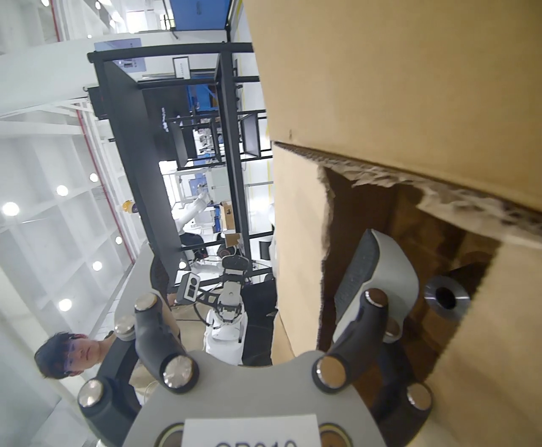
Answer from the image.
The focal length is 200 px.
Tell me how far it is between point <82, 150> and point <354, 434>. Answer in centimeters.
582.2 centimeters

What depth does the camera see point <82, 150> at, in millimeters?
4086 millimeters

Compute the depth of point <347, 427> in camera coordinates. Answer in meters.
0.049 meters

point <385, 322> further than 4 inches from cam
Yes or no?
No

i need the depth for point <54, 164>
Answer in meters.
3.467 meters

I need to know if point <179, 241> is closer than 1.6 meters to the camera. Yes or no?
Yes

